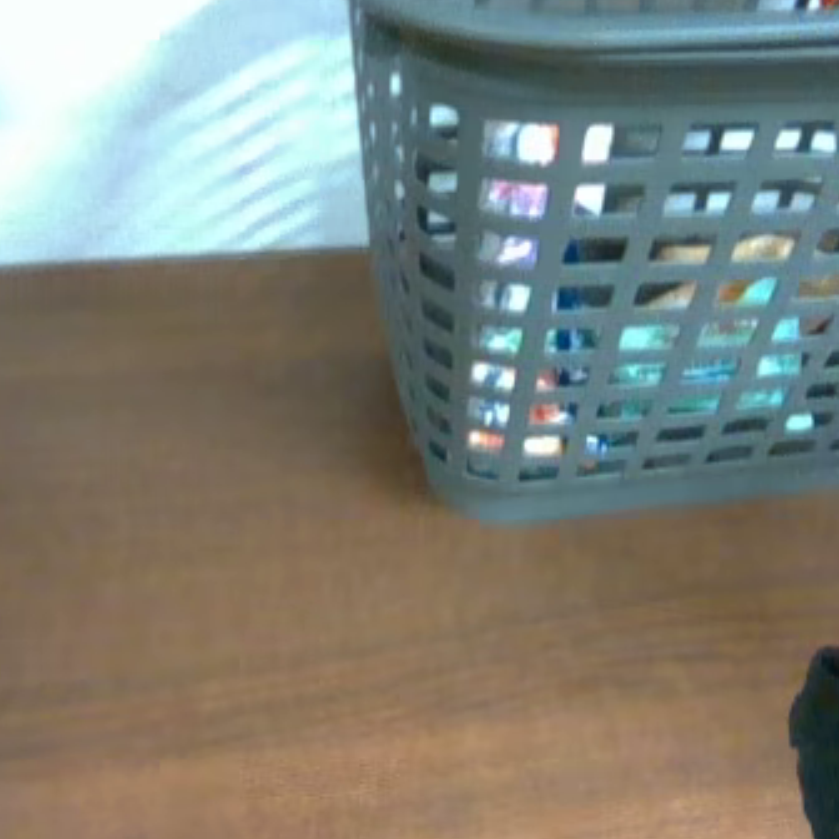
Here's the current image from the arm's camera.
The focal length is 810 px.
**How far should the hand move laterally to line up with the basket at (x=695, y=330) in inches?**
Right: 5 inches.

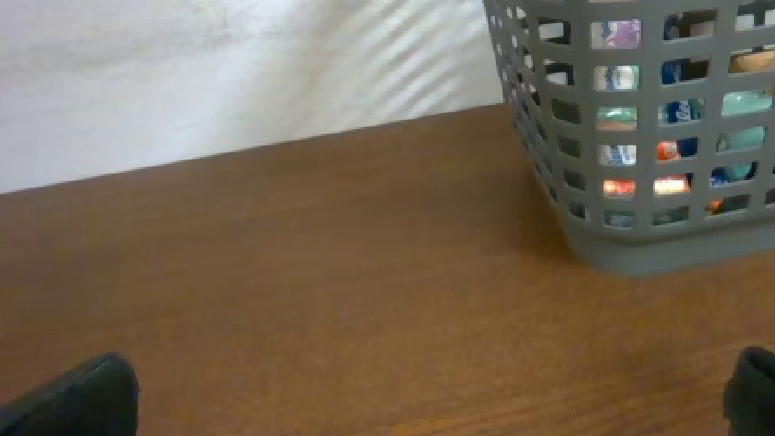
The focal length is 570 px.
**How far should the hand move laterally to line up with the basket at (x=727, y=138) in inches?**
Right: 6 inches.

